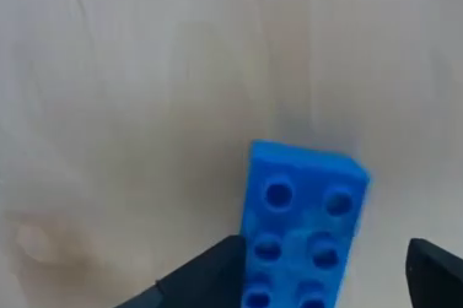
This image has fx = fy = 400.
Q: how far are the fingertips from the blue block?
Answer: Approx. 0.022 m
